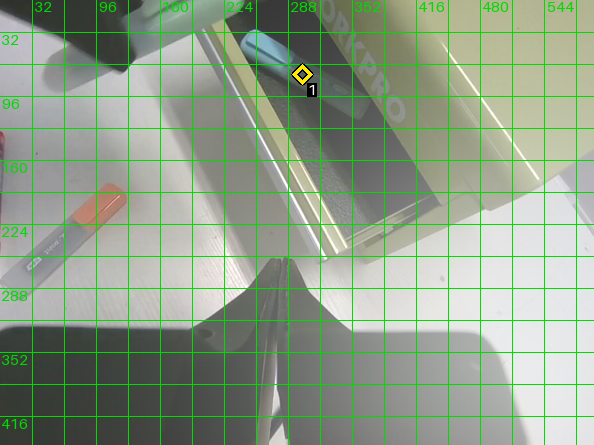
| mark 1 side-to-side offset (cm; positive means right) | +0.9 |
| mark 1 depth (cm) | 29.8 |
